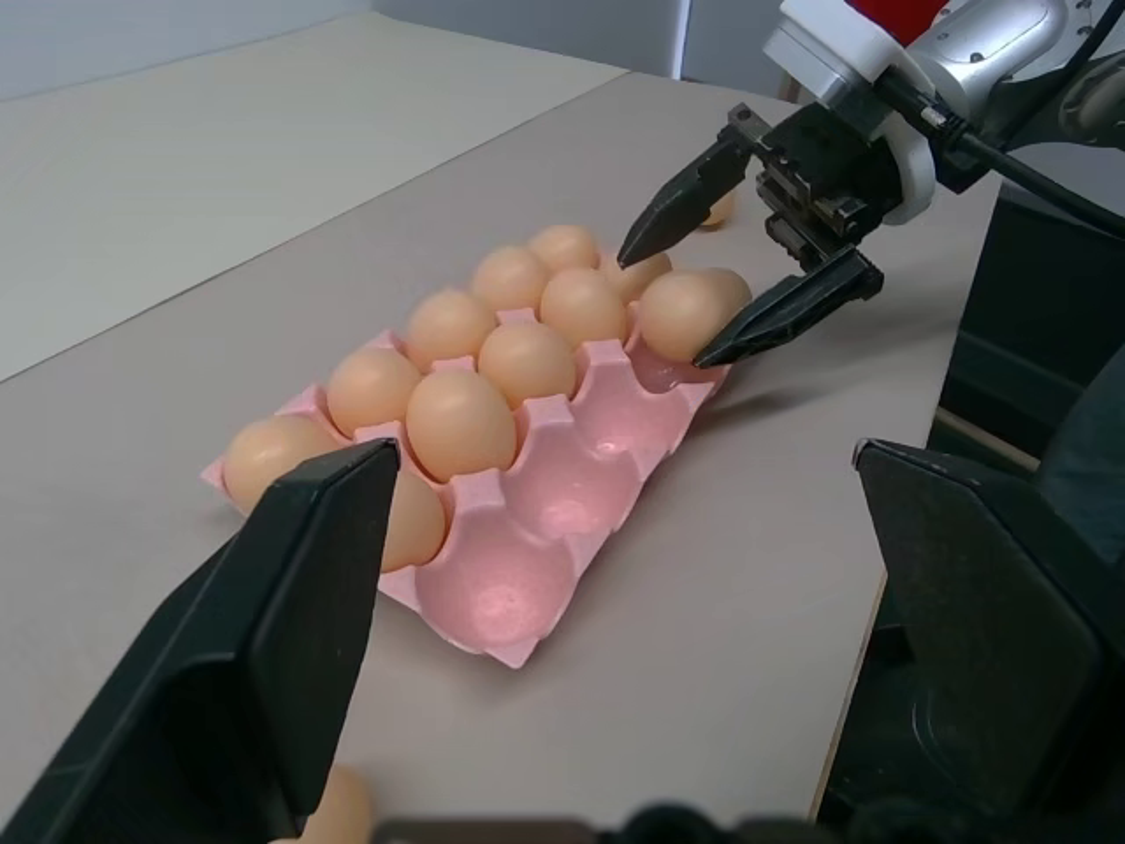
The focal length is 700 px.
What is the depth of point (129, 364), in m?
0.322
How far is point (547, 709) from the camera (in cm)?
20.8
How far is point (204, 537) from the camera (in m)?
0.252
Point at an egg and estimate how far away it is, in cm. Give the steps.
Pixel: (459, 417)
Opposite edges: (448, 369), (470, 472)
Size in the image = √((470 - 448)² + (472 - 369)²) = 105 px
Physical size ≈ 3.9 cm
Distance from the camera = focal length × physical size / size in the image = 700 × 3.9 / 105 = 26.0 cm
